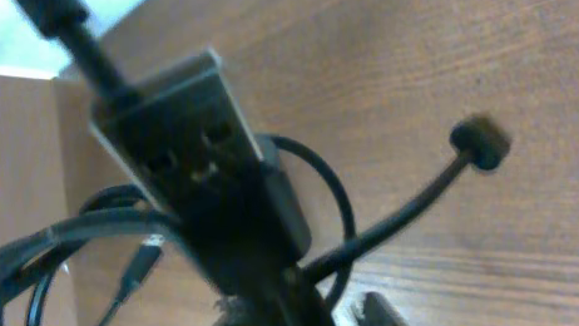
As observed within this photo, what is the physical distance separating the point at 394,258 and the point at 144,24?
1.743ft

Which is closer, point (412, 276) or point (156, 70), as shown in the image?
point (412, 276)

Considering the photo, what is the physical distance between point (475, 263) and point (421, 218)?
54mm

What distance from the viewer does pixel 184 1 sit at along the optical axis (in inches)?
22.39

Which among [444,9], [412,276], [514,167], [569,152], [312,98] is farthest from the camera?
[312,98]

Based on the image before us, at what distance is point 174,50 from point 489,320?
0.514 m

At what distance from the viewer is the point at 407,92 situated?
336mm

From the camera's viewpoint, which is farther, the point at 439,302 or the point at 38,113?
the point at 38,113

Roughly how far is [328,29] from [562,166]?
23.7 centimetres

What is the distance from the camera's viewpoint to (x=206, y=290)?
0.559m

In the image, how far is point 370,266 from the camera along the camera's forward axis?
370 mm

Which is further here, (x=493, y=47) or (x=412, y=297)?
(x=412, y=297)

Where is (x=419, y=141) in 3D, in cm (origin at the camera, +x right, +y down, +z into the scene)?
(10.8, -1.8, 33.1)

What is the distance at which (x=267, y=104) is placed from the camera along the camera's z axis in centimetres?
45.9

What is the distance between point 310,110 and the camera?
0.415 meters

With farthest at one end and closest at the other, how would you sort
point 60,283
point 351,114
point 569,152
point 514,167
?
point 60,283 > point 351,114 > point 514,167 > point 569,152

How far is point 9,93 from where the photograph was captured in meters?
0.895

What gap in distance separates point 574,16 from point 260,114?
1.021ft

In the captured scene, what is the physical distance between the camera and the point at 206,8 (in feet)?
1.750

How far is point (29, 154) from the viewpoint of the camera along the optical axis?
0.902 metres

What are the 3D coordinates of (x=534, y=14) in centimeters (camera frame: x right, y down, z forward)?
(16.8, -10.2, 26.6)

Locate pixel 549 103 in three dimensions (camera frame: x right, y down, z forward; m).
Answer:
(0.176, -0.040, 0.262)

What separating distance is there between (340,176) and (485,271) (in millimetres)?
152
